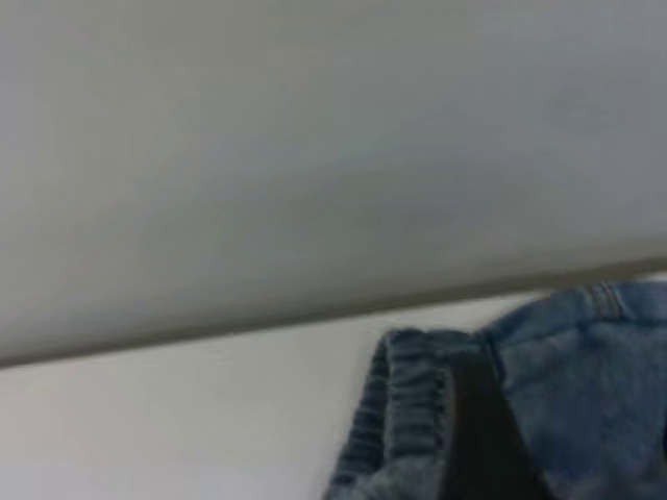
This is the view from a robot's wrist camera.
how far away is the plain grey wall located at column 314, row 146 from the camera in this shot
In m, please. ~0.381 m
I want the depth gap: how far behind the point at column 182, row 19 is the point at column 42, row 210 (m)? ~0.091 m
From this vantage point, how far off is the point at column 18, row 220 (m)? ~0.414 m
